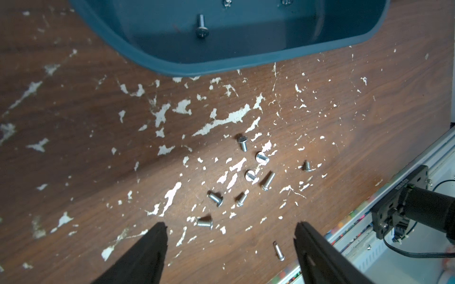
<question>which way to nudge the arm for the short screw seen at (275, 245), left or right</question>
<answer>Right</answer>
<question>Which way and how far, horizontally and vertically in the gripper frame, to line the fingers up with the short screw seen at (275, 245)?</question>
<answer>Right: 6.2 centimeters, then down: 12.7 centimeters</answer>
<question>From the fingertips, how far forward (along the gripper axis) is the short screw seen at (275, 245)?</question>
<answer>Approximately 6.9 centimeters</answer>
